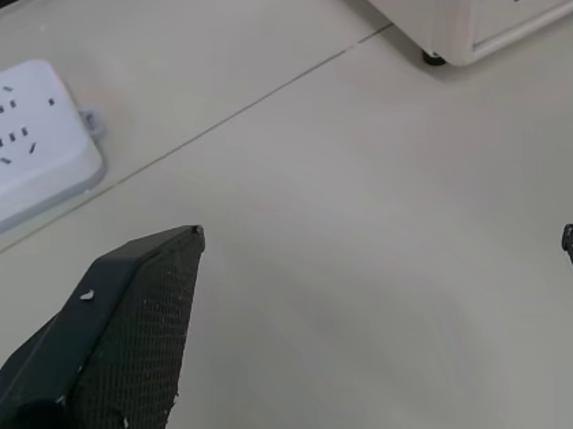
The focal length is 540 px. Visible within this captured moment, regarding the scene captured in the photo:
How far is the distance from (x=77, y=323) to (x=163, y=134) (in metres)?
0.244

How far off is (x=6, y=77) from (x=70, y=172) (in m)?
0.083

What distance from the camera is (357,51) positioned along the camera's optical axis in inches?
12.43

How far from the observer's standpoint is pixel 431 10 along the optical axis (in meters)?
0.261

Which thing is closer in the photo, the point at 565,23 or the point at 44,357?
the point at 44,357

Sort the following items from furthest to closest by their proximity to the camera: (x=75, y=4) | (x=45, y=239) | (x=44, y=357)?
(x=75, y=4) > (x=45, y=239) > (x=44, y=357)

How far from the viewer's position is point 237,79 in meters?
0.317

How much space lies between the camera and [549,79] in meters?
0.282

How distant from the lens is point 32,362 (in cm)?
6.5

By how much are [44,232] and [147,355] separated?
0.740ft

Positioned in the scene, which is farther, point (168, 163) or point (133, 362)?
point (168, 163)

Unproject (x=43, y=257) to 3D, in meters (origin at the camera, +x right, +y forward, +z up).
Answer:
(-0.116, 0.271, -0.021)

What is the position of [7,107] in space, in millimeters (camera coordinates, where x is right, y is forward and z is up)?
(-149, 301, 58)

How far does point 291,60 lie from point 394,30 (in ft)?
0.215

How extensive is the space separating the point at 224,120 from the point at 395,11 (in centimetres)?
11.2

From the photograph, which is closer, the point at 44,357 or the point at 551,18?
the point at 44,357

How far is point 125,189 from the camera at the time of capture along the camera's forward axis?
28.6 centimetres

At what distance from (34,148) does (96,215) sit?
0.047m

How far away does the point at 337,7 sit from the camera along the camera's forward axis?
33.9 cm

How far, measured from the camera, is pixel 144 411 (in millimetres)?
75

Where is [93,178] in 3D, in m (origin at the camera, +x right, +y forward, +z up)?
(-0.099, 0.287, 0.019)

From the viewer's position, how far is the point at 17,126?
29.3cm

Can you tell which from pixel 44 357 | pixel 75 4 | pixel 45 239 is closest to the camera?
pixel 44 357
